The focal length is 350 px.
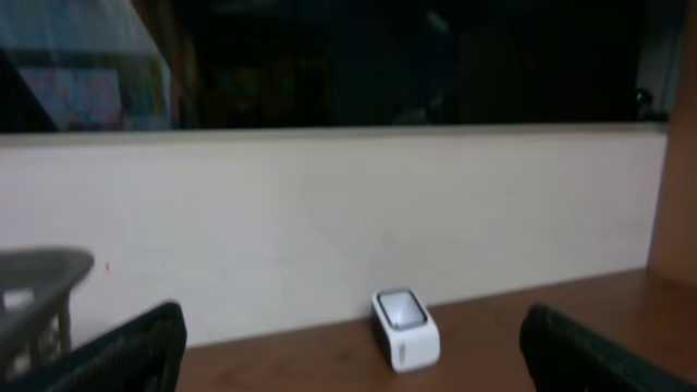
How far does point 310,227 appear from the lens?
637mm

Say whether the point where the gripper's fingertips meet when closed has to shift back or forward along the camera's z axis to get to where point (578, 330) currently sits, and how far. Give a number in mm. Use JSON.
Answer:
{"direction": "back", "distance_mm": 21}

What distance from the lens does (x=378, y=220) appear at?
0.675m

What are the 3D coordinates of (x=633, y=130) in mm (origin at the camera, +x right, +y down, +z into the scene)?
(669, -159, 830)

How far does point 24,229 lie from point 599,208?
113.0 cm

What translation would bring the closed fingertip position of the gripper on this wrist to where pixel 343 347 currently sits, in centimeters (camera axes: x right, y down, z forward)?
(-1.3, 23.5, 53.3)

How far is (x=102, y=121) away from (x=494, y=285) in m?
0.822

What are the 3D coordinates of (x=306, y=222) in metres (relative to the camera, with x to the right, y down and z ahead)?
(-0.080, 0.045, 0.632)

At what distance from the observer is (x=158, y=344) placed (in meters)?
0.083

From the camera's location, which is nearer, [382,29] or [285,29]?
[285,29]

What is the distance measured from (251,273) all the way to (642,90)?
994 mm

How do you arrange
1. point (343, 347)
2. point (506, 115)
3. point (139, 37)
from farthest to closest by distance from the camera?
point (506, 115), point (343, 347), point (139, 37)

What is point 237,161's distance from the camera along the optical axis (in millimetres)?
573

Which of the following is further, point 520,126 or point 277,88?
point 520,126

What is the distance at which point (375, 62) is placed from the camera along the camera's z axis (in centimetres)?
64.6

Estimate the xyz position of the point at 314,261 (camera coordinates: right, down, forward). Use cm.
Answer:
(-6.9, 11.9, 65.4)

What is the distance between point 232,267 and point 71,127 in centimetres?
32.4

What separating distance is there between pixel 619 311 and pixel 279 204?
72.8 cm

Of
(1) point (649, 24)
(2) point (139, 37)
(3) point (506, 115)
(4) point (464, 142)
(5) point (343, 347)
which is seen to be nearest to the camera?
(2) point (139, 37)

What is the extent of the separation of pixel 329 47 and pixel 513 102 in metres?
0.411

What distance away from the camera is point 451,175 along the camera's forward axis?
70.3cm

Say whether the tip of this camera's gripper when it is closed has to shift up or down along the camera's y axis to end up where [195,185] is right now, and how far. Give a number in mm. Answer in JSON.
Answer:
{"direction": "up", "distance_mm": 52}

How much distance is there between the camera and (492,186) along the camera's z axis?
73.9 cm

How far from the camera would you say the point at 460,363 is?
23.24 inches

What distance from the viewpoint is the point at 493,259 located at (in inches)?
30.92

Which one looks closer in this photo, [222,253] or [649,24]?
[222,253]

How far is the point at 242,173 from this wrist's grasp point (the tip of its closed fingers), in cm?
52.1
